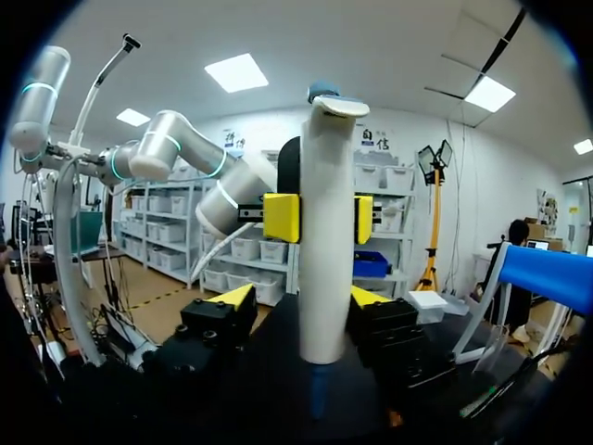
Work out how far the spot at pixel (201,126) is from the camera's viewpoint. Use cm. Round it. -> The depth is 286 cm.
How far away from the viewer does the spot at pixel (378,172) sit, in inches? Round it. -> Roughly 70 in.
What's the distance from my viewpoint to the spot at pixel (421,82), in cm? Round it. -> 149 cm or so.
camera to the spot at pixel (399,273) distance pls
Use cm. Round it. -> The depth is 174 cm.
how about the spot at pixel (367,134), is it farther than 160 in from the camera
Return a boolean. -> false
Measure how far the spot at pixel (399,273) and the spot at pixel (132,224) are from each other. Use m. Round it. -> They're about 4.24 m apart.
